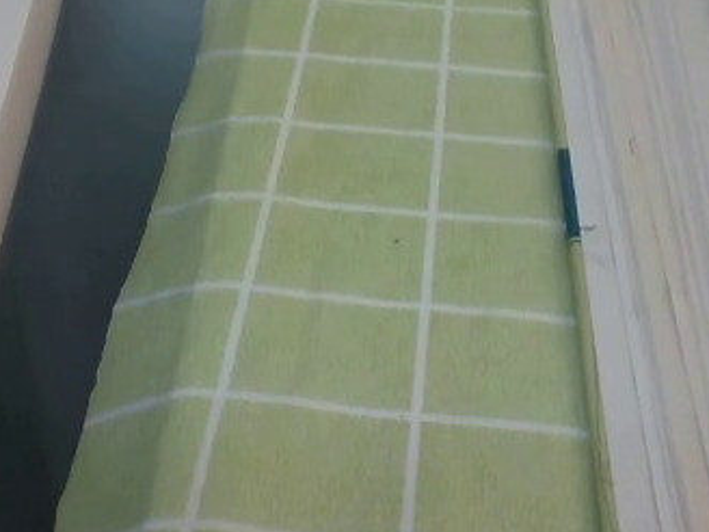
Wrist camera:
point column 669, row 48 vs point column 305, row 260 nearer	Point column 305, row 260.
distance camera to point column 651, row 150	0.401 meters.
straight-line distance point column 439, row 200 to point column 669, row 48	0.111 meters.
